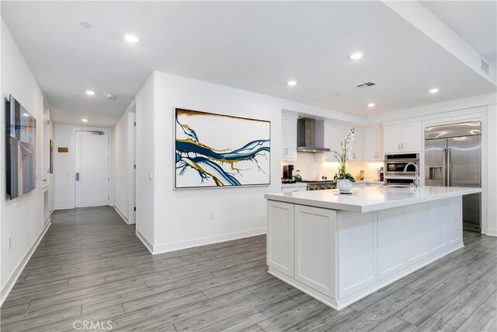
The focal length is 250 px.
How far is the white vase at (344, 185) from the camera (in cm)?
298.7
